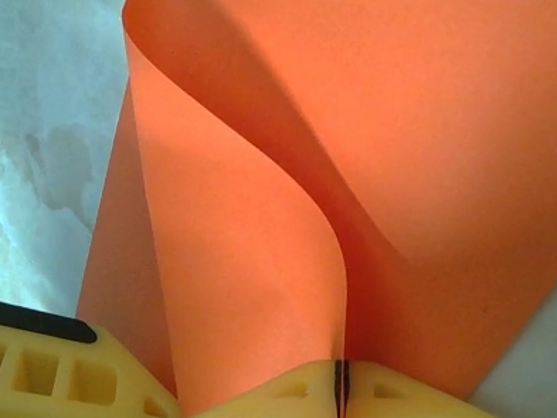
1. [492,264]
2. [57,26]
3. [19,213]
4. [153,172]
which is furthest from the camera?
[19,213]

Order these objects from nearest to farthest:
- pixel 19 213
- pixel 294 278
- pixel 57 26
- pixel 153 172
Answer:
pixel 294 278
pixel 153 172
pixel 57 26
pixel 19 213

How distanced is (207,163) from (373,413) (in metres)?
0.053

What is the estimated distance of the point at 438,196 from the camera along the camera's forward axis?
7.7cm

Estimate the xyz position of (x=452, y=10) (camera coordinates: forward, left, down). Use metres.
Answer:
(0.070, -0.023, -0.026)

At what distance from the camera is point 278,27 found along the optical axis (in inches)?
3.63

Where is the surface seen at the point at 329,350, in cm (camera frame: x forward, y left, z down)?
(9.3, -0.9, 2.3)

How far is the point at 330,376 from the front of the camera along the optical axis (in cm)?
8.5

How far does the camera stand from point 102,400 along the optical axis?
0.439 ft

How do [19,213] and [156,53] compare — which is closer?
[156,53]

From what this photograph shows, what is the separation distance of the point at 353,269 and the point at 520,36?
0.043 metres

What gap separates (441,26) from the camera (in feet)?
0.236

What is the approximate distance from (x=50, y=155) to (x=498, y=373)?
13.9cm

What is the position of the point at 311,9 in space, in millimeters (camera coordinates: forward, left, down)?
(87, -5, -32)

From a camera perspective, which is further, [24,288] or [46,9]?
[24,288]

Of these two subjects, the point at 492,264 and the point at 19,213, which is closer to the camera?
the point at 492,264

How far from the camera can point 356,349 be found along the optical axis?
92mm

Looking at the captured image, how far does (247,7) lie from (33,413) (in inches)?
3.47

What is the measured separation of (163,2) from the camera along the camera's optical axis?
111 millimetres

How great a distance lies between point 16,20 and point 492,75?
0.150 meters

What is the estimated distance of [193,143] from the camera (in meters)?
0.106

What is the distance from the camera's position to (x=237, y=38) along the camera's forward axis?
9.9 centimetres

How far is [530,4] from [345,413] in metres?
0.057
